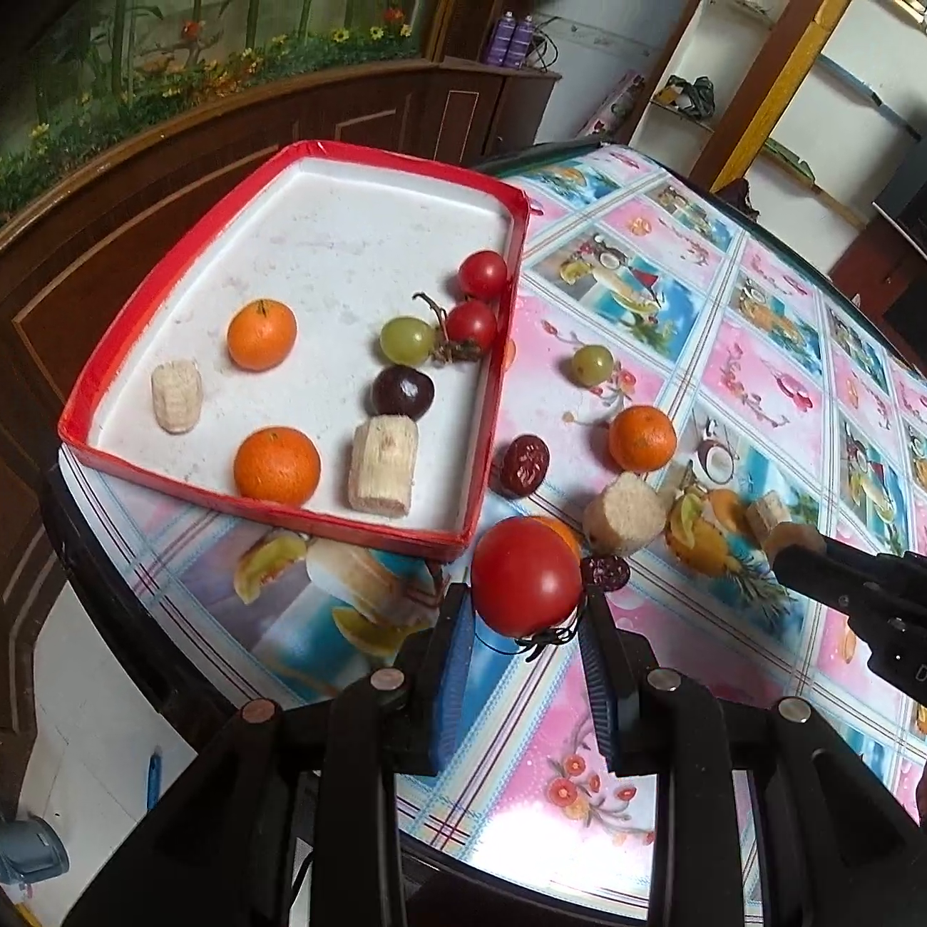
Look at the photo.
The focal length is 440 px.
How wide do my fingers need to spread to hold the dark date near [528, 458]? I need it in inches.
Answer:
Best guess: 0.8in.
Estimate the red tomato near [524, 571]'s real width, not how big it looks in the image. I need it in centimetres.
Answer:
That'd be about 2.8cm.
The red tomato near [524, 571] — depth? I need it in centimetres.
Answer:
Approximately 10.6cm.
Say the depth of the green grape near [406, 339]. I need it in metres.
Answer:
0.194m, roughly.
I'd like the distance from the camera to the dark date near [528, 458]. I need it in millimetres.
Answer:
About 194mm from the camera.
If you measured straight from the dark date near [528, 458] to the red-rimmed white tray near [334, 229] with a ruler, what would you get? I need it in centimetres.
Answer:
20.9cm or so.
